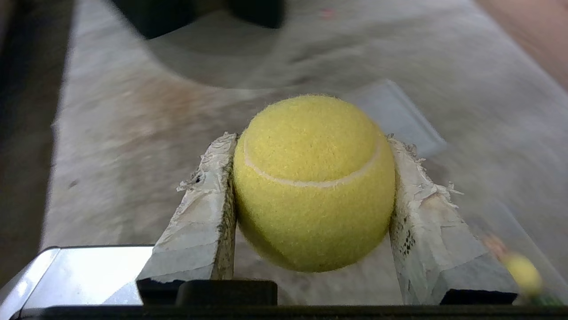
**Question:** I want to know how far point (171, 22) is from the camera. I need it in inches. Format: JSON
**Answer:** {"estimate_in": 42.1}

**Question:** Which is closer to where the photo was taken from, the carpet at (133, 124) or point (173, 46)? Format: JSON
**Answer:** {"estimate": "carpet at (133, 124)"}

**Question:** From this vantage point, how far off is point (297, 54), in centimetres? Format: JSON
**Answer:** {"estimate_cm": 97.2}

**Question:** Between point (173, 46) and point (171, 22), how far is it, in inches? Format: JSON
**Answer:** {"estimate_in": 3.9}

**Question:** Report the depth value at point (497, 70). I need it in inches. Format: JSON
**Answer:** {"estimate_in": 33.9}

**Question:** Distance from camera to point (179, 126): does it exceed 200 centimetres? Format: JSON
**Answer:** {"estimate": false}

